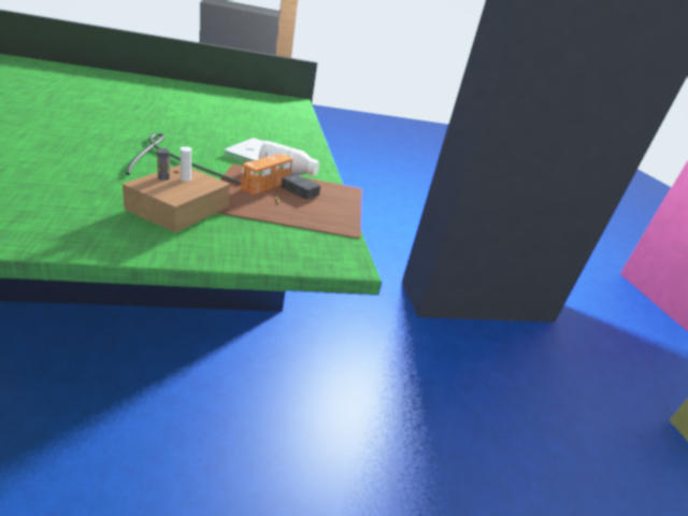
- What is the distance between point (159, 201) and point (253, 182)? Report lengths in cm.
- around 19.2 centimeters
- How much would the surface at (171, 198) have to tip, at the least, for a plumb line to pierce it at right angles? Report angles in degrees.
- around 1 deg
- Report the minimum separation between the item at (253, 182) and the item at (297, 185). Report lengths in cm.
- around 0.7 centimeters
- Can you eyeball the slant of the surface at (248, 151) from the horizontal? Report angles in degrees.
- around 0 deg
